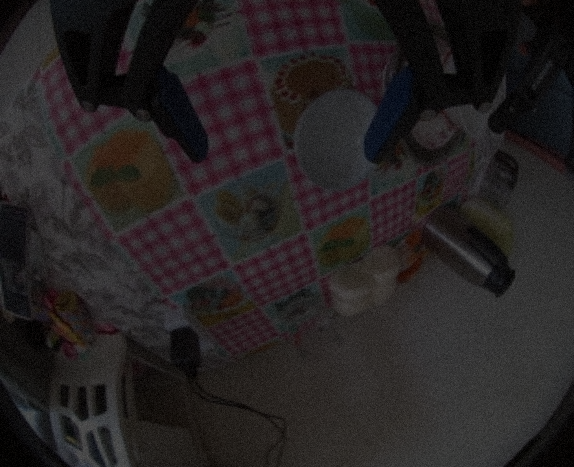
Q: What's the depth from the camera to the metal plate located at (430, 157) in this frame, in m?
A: 0.285 m.
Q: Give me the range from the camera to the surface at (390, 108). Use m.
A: 0.076 m.
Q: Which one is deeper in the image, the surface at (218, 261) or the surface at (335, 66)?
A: The surface at (218, 261).
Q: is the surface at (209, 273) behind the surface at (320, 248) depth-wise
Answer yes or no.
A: No.
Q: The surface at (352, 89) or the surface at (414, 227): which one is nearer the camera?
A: The surface at (352, 89).
